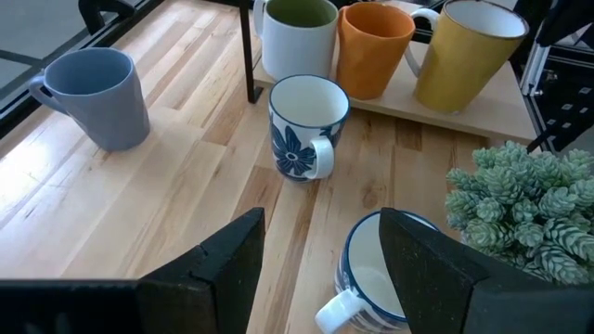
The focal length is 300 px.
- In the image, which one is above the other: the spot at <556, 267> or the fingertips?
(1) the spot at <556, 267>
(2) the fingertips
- 2
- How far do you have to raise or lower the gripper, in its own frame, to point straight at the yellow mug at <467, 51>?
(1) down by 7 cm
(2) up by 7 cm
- 2
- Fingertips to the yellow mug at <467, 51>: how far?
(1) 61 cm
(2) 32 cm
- 2
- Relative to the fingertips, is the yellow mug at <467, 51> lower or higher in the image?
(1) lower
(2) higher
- 2
